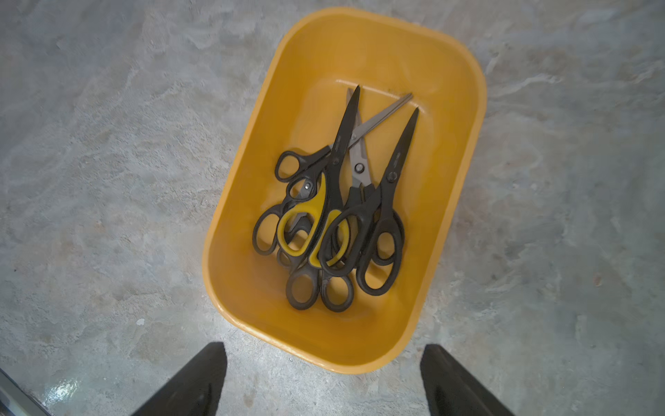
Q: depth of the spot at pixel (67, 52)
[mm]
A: around 302 mm
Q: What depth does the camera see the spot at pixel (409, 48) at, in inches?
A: around 7.8 in
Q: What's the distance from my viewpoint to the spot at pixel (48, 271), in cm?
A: around 27.1 cm
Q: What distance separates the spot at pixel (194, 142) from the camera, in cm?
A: around 27.1 cm
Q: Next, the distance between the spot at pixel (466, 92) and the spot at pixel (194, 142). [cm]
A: around 27.7 cm
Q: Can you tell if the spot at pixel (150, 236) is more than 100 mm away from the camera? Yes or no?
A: yes
